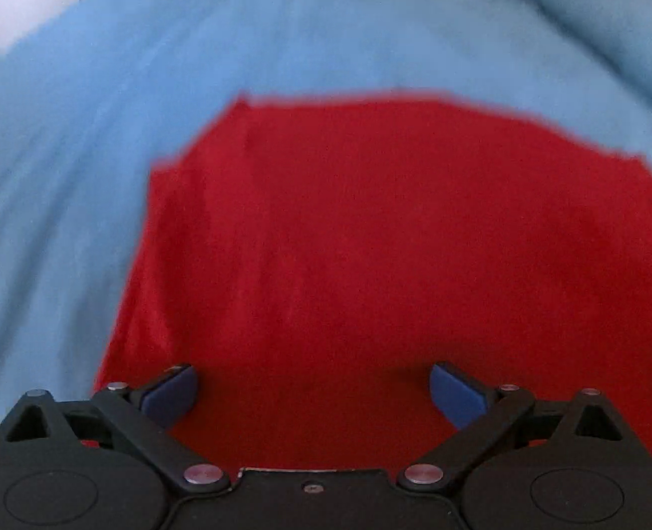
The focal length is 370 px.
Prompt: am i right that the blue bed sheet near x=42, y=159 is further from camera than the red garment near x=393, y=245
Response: Yes.

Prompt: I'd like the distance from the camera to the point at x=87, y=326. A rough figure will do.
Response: About 14 centimeters.

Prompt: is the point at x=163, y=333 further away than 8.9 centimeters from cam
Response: Yes.

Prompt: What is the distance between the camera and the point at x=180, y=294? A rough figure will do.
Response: About 15 centimeters.

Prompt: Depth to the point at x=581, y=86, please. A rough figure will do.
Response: About 34 centimeters.

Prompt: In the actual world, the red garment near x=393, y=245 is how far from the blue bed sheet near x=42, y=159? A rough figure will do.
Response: About 26 centimeters.

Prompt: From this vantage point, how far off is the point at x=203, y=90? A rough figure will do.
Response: About 26 centimeters.

